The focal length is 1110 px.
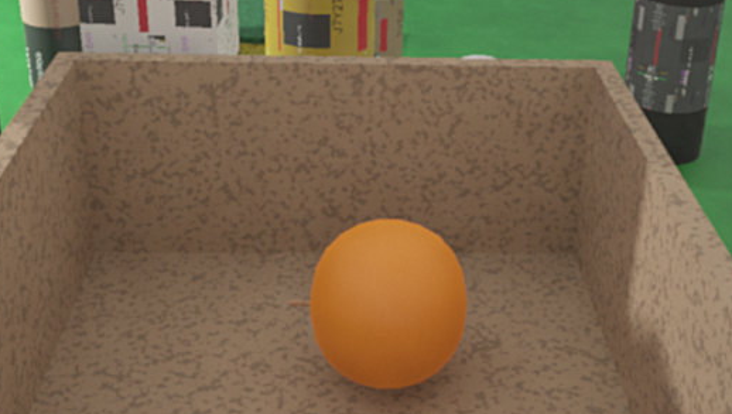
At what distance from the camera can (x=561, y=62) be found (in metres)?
0.602

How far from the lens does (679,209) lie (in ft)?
1.471

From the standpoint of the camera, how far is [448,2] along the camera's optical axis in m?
1.105

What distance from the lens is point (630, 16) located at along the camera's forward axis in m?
1.077

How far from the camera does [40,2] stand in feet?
2.703

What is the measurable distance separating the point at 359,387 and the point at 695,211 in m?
0.183

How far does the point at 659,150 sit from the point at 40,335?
0.301 metres

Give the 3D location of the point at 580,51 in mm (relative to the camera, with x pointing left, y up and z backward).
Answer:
(-191, 139, -981)

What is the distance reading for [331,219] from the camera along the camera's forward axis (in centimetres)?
63.8

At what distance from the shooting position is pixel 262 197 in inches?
24.83

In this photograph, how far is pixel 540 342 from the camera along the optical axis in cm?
56.9

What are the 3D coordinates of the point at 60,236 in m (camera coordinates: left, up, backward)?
(0.153, -0.015, -0.565)

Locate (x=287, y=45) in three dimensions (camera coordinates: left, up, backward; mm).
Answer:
(53, 109, -750)

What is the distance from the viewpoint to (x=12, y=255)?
485mm
